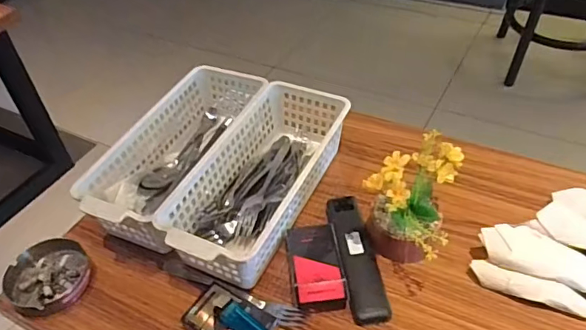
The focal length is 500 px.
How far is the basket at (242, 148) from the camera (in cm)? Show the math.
Endpoints: (307, 87), (195, 268)
True size: about 26.7 cm
Apparent size = sqrt((307 - 195)^2 + (268 - 87)^2) = 213 px
Distance = focal length * true size / apparent size = 500 * 26.7 / 213 = 62.7 cm
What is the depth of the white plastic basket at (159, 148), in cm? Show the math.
Endpoints: (210, 65), (113, 236)
True size: about 26.4 cm
Apparent size = sqrt((210 - 113)^2 + (236 - 65)^2) = 197 px
Distance = focal length * true size / apparent size = 500 * 26.4 / 197 = 67.0 cm
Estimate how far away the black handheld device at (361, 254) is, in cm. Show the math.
Endpoints: (338, 197), (375, 324)
True size: about 15.5 cm
Apparent size = sqrt((375 - 338)^2 + (324 - 197)^2) = 132 px
Distance = focal length * true size / apparent size = 500 * 15.5 / 132 = 58.7 cm
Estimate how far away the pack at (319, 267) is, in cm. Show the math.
Endpoints: (310, 226), (321, 311)
True size: about 9.8 cm
Apparent size = sqrt((321 - 310)^2 + (311 - 226)^2) = 86 px
Distance = focal length * true size / apparent size = 500 * 9.8 / 86 = 57.0 cm
